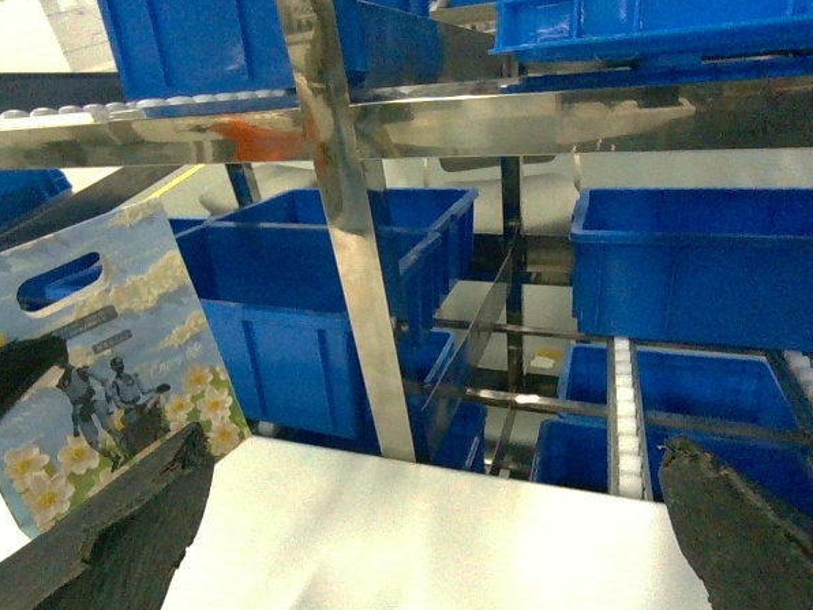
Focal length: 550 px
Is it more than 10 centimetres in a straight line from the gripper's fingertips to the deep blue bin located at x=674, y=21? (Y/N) Y
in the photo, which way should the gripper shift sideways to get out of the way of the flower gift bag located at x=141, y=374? right
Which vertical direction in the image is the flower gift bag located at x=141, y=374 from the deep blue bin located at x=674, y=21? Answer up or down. down
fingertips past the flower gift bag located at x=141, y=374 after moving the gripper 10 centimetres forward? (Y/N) N
